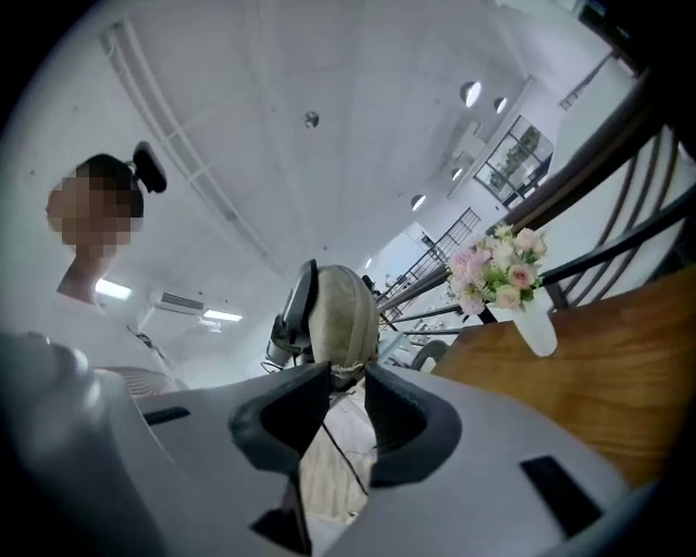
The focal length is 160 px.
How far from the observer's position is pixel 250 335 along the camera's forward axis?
14.092ft

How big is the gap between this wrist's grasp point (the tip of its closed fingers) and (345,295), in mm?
45

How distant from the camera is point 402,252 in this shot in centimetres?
526.9

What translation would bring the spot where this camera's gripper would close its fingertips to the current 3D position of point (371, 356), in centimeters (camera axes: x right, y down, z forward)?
(2.4, -0.1, 0.3)

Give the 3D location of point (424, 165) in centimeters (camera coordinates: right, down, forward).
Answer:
(234.7, -352.4, 406.4)

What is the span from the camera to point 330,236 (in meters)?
4.267

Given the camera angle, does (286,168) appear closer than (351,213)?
Yes

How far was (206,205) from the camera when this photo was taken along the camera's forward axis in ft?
5.316

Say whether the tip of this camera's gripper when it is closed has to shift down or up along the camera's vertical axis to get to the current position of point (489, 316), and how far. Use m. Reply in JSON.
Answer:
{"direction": "down", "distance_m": 0.097}

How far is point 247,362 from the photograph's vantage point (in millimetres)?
4109

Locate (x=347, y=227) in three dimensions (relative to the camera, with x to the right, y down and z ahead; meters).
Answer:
(0.022, -1.506, 4.369)

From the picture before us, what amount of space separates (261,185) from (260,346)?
4.032 metres

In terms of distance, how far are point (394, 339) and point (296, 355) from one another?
1.302m

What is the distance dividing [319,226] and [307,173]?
4.610ft

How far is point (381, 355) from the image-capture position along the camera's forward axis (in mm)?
1277

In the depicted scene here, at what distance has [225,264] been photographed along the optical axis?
2.630 metres

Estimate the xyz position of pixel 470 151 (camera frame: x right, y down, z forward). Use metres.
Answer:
(3.594, -3.814, 3.335)

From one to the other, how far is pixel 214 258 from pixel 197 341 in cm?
241.3

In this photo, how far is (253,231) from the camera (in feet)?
8.544

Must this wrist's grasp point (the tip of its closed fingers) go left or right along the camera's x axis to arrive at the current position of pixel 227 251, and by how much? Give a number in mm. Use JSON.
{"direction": "left", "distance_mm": 2054}

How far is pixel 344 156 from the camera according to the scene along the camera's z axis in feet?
8.643

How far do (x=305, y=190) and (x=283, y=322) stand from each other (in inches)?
126.45

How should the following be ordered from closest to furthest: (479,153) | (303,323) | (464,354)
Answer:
(303,323), (464,354), (479,153)

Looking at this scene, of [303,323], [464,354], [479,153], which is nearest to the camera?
[303,323]

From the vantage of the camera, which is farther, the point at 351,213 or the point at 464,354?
the point at 351,213

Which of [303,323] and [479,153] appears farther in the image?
[479,153]

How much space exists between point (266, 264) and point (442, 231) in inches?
218.05
